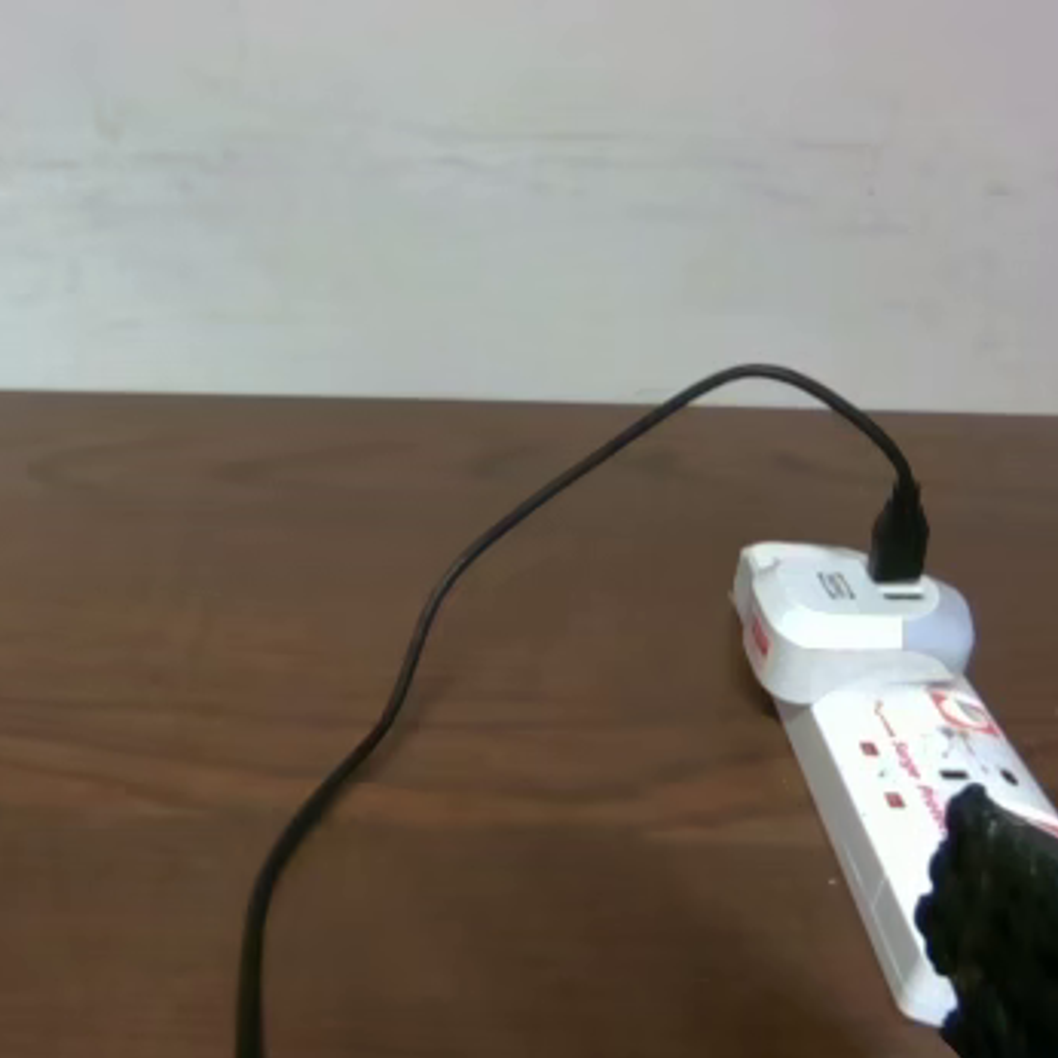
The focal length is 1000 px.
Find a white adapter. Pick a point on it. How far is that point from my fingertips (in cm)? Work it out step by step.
Where the fingertips would meet: at (407, 910), depth ≈ 9.5 cm
White adapter: at (857, 643), depth ≈ 32.5 cm
Ahead = object depth - fingertip depth = 32.5 - 9.5 = 23.0 cm
Right of the fingertips ≈ 14.7 cm
Down from the fingertips ≈ -0.3 cm
Distance = √(ahead² + right² + down²) = √(23.0² + 14.7² + (-0.3)²) = 27.3 cm
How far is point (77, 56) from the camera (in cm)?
53.0
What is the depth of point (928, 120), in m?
0.526
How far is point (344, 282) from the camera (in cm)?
58.5
